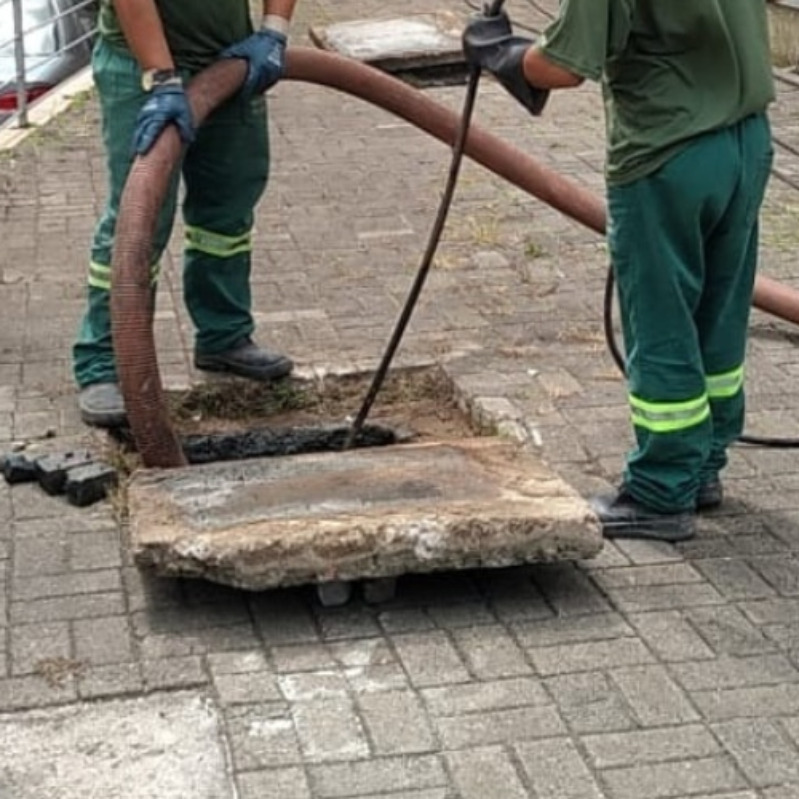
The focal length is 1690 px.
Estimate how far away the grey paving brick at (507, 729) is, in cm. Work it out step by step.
Edge pixels: (439, 734), (560, 719)
Real span ≈ 25.6 cm
Span in the image = √((560 - 439)² + (734 - 719)²) = 122 px
Distance from the camera = focal length × real span / span in the image = 1690 × 25.6 / 122 = 354.6 cm
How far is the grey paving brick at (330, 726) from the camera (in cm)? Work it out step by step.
Edge pixels: (295, 728), (363, 728)
Real span ≈ 14.1 cm
Span in the image = 363 - 295 = 68 px
Distance from the camera = focal length × real span / span in the image = 1690 × 14.1 / 68 = 350.4 cm
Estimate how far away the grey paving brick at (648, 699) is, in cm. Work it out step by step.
Edge pixels: (609, 672), (698, 719)
Real span ≈ 21.8 cm
Span in the image = √((698 - 609)² + (719 - 672)²) = 101 px
Distance from the camera = focal length × real span / span in the image = 1690 × 21.8 / 101 = 364.8 cm
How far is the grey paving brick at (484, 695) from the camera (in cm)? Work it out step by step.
Edge pixels: (426, 704), (544, 690)
Real span ≈ 25.8 cm
Span in the image = √((544 - 426)² + (704 - 690)²) = 119 px
Distance from the camera = focal length × real span / span in the image = 1690 × 25.8 / 119 = 366.4 cm
